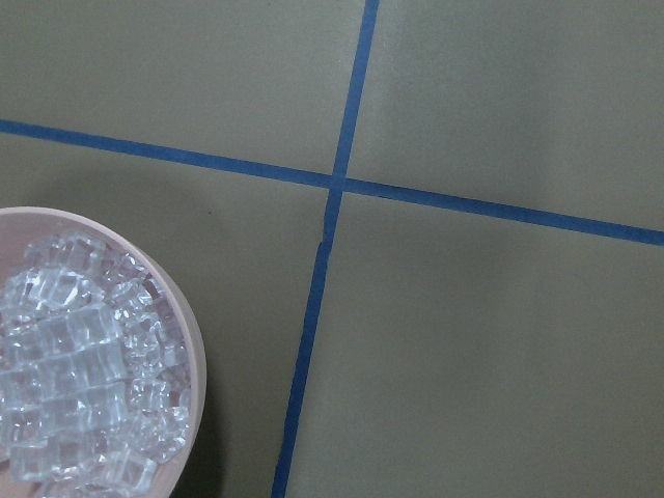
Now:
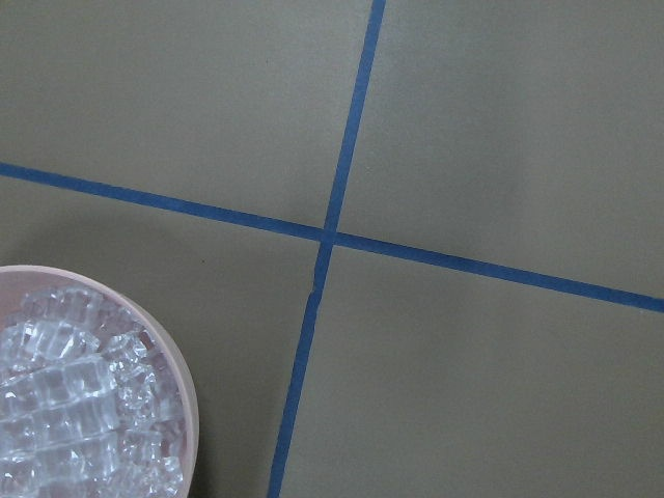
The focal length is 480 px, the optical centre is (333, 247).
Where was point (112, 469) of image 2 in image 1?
[119, 418]
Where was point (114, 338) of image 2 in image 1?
[118, 286]
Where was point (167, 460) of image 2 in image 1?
[176, 410]
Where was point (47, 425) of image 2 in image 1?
[53, 375]
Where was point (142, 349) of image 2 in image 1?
[147, 297]
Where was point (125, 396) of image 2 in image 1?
[130, 345]
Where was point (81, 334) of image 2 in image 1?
[85, 282]
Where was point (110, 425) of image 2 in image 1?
[117, 375]
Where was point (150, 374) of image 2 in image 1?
[156, 322]
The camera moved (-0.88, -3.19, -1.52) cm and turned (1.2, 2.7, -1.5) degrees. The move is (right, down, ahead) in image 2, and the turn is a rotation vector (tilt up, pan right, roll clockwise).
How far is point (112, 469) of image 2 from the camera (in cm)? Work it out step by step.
Match in image 1: (119, 418)
Lens distortion: small
Corrected for the turn = (119, 418) rotated by (-1.2, -2.7, 1.5) degrees = (85, 427)
Disparity in y = 427 - 469 = -42 px
Pixels from centre = 427 - 247 = 180 px
Depth = (focal length * move down - pixels from centre * move ahead) / disparity = (480 * (-3.19) - 180 * (-1.52)) / (-42) = (-1531.2 - (-273.6)) / (-42) = -1257.6 / (-42) = 29.9 cm
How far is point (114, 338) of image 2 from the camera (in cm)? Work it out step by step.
Match in image 1: (118, 286)
Lens distortion: small
Corrected for the turn = (118, 286) rotated by (-1.2, -2.7, 1.5) degrees = (89, 291)
Disparity in y = 291 - 338 = -47 px
Pixels from centre = 291 - 247 = 44 px
Depth = (focal length * move down - pixels from centre * move ahead) / disparity = (480 * (-3.19) - 44 * (-1.52)) / (-47) = (-1531.2 - (-66.88)) / (-47) = -1464.32 / (-47) = 31.2 cm
